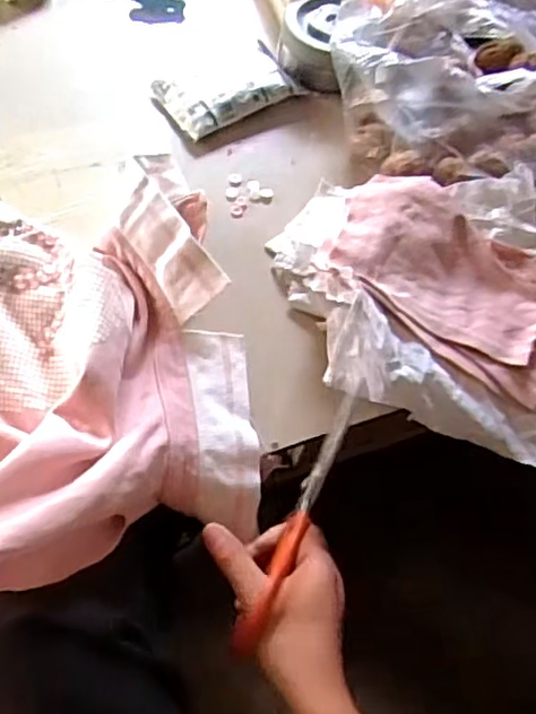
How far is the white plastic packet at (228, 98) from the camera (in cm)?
69.0
